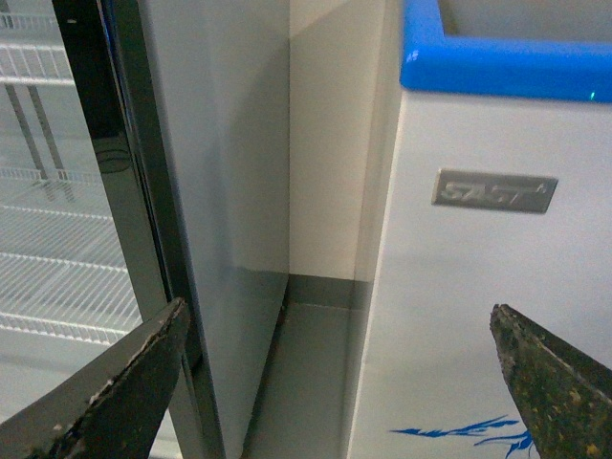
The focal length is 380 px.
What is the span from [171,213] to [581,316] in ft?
1.100

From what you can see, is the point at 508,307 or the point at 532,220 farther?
the point at 532,220

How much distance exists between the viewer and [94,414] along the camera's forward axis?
0.206ft

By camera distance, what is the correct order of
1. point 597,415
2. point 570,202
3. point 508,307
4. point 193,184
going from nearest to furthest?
point 597,415 < point 508,307 < point 570,202 < point 193,184

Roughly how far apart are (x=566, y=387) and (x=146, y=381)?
8.5 cm

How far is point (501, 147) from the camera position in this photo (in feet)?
0.748

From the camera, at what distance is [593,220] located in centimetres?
24.4

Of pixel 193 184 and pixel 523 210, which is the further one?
pixel 193 184

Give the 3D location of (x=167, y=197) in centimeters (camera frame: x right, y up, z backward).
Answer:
(-11.3, 3.1, -31.2)

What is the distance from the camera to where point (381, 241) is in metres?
0.277

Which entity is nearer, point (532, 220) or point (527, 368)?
point (527, 368)

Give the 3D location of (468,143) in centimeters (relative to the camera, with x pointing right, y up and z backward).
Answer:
(9.8, 5.5, -22.9)

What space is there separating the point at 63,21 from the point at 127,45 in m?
0.036

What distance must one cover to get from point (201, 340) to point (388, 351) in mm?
211

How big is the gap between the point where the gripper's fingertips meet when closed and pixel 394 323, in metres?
0.231

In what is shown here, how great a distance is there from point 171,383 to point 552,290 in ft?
0.929

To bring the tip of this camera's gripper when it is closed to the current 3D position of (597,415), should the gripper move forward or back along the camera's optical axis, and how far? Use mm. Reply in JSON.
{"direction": "back", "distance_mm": 33}

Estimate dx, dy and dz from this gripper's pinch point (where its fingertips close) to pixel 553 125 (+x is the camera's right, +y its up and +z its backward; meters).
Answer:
(0.133, 0.084, -0.116)

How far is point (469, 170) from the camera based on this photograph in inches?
9.37

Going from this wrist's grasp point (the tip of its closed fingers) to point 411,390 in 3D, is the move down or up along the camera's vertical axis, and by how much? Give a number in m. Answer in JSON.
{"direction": "down", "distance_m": 0.127}

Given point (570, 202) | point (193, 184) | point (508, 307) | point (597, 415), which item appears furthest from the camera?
point (193, 184)

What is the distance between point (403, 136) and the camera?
0.233m

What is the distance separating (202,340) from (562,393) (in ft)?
1.316

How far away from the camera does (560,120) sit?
21.6cm

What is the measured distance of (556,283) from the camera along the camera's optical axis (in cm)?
27.4

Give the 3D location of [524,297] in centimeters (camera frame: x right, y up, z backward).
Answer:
(16.4, -4.7, -28.4)

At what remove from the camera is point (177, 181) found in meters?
0.316
